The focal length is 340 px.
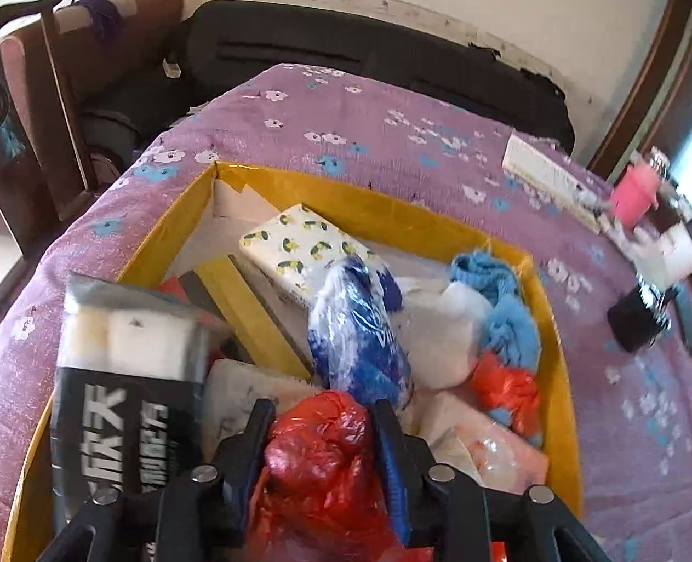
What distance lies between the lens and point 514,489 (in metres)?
0.123

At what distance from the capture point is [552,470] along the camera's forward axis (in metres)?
0.135

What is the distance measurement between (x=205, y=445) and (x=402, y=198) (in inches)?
9.79

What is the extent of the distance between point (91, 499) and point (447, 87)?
158.8 cm

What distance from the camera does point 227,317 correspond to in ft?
0.489

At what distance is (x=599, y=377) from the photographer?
0.735 ft

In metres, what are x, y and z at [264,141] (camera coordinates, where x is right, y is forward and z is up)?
(-0.077, 0.305, 0.139)

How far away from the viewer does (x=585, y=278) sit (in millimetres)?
315

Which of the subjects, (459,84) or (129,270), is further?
(459,84)

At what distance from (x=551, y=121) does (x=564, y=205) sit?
4.166 ft

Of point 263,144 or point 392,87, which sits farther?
point 392,87

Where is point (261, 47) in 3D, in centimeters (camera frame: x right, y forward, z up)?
(-33.4, 116.4, 101.6)

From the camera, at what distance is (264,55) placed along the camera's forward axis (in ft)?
3.870

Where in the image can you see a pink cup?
(635, 202)

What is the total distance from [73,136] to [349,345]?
773 mm

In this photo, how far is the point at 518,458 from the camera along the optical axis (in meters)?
0.132

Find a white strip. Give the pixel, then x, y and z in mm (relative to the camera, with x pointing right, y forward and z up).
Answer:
[544, 172], at (346, 494, 197)

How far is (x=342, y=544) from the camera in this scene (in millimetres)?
77

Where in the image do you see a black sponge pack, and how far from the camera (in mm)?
[128,380], 89 mm

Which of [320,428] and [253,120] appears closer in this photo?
[320,428]

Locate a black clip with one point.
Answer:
[635,320]

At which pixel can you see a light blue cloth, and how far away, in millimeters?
(506, 304), 176 millimeters

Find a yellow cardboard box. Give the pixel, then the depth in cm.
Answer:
(380, 211), 21.8 cm
